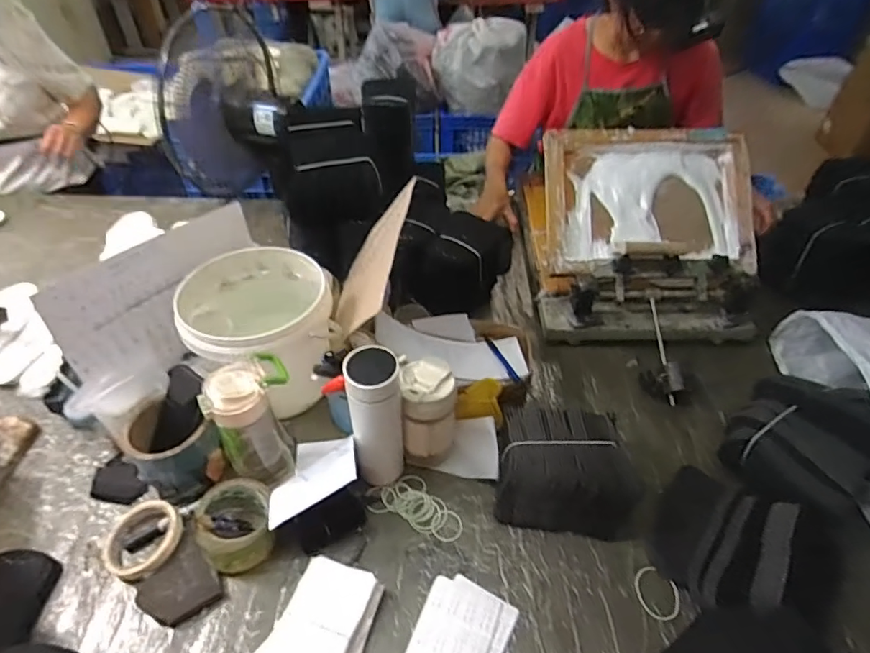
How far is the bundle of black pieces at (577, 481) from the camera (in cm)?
68.7
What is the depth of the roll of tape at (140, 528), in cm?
65.0
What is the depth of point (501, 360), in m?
0.804
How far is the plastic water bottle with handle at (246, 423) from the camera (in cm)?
66.1
